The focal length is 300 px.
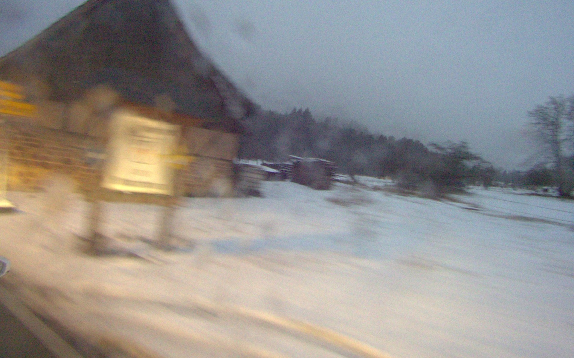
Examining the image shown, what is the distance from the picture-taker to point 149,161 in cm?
510

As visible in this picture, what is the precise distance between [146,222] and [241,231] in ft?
7.66

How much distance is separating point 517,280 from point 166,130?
20.0 feet

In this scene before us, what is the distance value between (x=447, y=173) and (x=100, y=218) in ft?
128

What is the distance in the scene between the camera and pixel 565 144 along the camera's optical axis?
48.1 m

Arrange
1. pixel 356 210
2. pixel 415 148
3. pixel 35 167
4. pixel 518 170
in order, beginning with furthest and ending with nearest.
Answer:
1. pixel 518 170
2. pixel 415 148
3. pixel 35 167
4. pixel 356 210

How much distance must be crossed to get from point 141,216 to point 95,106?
3.54 metres

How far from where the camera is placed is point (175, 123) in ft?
17.0

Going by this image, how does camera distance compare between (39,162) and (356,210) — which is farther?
(39,162)

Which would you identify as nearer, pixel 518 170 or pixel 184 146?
pixel 184 146

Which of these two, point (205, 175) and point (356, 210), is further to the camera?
point (205, 175)

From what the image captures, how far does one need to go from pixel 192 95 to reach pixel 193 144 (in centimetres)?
700

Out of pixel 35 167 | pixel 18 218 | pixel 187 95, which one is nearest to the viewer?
pixel 187 95

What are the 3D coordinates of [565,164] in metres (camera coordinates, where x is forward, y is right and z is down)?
(40.70, 38.29, -3.00)

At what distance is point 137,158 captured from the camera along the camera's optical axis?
16.3ft

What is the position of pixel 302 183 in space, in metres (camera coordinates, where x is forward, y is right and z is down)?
(22.80, 1.10, -0.29)

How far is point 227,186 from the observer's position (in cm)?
1255

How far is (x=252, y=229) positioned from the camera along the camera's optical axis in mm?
6693

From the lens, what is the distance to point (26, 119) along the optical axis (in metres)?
6.86

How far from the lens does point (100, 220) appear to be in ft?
15.2

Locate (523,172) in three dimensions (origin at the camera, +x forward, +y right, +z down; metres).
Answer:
(48.81, 38.98, -2.33)

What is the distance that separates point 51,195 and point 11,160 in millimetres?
1894

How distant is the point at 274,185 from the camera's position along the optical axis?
67.8 ft
